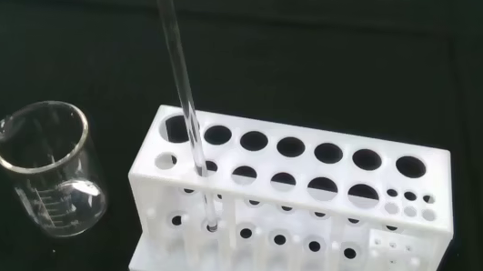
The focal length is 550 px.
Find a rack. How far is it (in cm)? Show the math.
Position in the image: (332, 230)
Opposite edges: (132, 189), (451, 239)
Size in the image = √((451 − 132)² + (239 − 189)²) = 323 px
Physical size ≈ 22.7 cm
Depth = focal length × physical size / size in the image = 550 × 22.7 / 323 = 38.7 cm
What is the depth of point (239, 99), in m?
0.57
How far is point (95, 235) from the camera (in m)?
0.46
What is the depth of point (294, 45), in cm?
63.3
